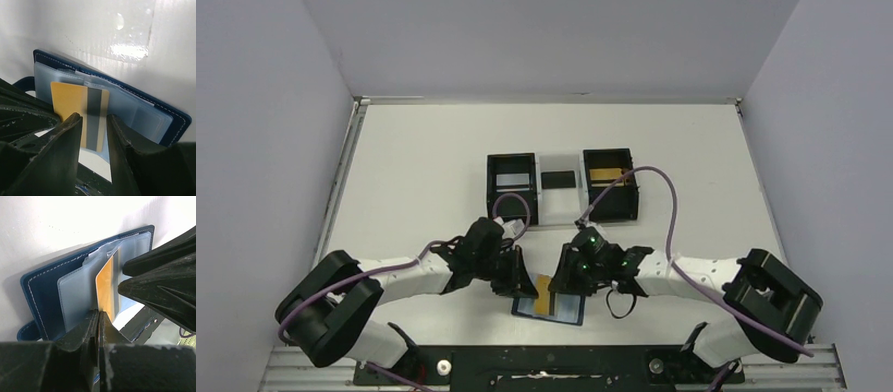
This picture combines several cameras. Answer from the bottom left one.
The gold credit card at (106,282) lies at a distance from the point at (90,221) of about 0.053 meters.
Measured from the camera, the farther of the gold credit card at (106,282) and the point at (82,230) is the gold credit card at (106,282).
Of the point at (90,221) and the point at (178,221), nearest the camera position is the point at (90,221).
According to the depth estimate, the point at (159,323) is 0.385 meters from the camera.
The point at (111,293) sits 0.167 meters from the camera.
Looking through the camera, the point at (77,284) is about 0.132 meters away.
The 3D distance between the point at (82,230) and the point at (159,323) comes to 0.329 meters.
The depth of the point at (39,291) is 0.117 meters.
